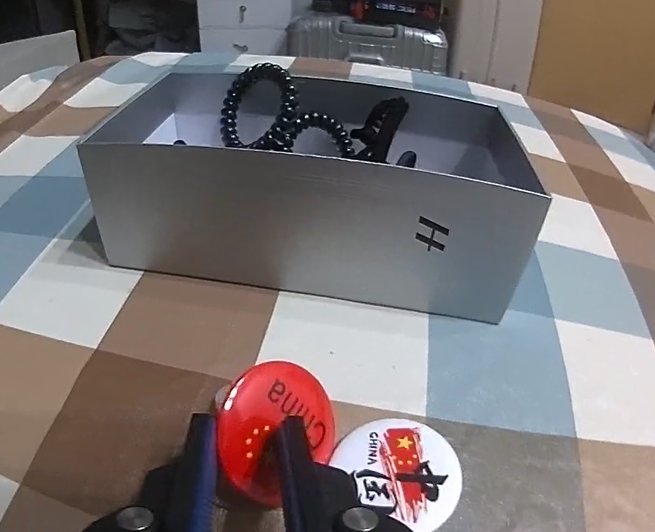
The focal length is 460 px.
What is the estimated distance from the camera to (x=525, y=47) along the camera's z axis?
1.315 meters

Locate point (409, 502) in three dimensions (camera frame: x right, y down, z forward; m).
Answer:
(0.026, 0.068, 0.121)

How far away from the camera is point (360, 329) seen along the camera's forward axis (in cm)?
18.2

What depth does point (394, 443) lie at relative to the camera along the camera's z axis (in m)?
0.137

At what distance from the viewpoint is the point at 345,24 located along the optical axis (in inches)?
46.49

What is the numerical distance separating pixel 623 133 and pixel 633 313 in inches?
13.35

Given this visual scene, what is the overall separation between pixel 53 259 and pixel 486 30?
4.899ft

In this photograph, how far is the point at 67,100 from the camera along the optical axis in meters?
0.367

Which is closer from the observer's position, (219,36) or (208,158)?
(208,158)

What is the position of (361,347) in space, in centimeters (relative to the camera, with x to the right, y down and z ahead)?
(1.3, 3.1, 17.5)

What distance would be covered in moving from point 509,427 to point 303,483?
0.318 ft

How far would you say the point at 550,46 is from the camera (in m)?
1.715

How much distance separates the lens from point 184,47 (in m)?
1.605

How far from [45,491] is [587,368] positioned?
21.7cm

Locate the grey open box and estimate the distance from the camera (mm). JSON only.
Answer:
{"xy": [312, 234], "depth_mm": 173}

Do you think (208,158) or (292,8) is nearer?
(208,158)

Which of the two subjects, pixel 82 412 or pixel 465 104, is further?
pixel 465 104

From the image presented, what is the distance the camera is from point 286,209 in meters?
0.167
